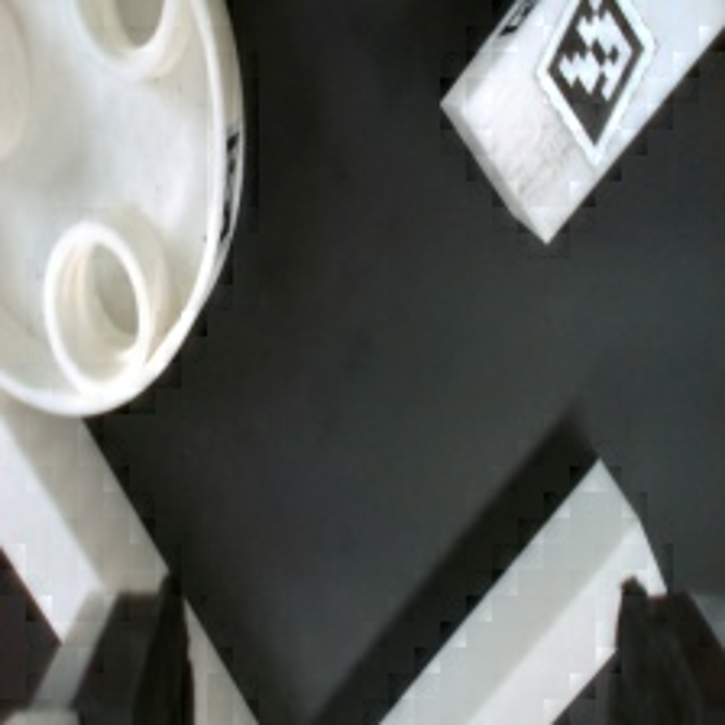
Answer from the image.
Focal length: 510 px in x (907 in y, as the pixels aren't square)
distance from camera to the point at [428, 500]	20.6 cm
the black table at [357, 390] distance from lens	19.7 cm
the point at [610, 302] z distance from camera	19.5 cm
distance camera to the point at [147, 457]	19.8 cm
